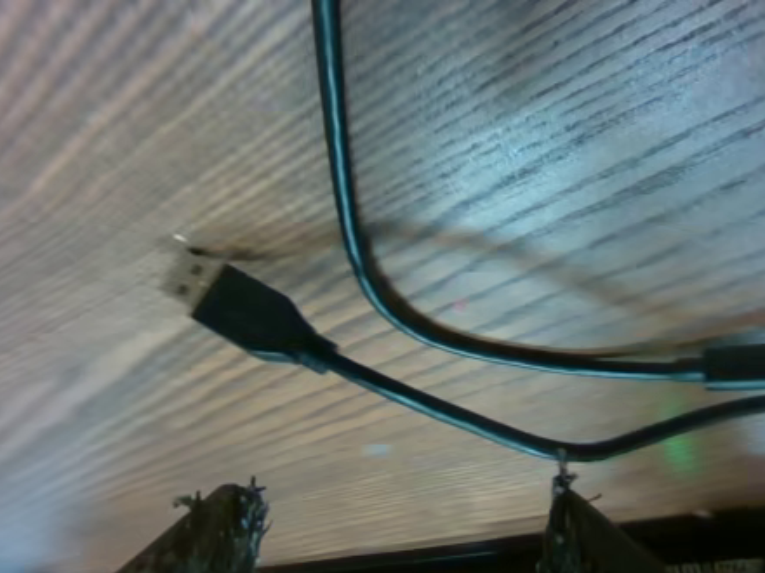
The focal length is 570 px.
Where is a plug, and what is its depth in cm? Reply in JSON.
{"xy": [242, 309], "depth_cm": 13.9}
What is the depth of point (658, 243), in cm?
12.9
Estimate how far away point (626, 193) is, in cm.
11.9
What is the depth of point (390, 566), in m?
0.320
